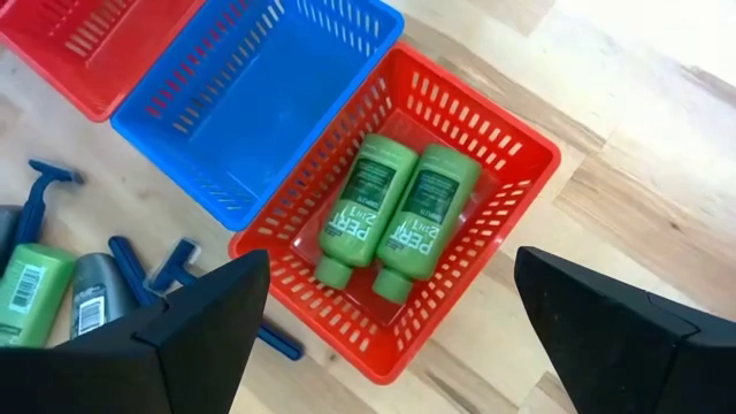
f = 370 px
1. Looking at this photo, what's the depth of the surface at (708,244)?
about 229 millimeters
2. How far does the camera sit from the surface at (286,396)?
about 246 millimeters
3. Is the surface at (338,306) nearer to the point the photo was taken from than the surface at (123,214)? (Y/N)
Y
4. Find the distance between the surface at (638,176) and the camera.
about 239 millimeters
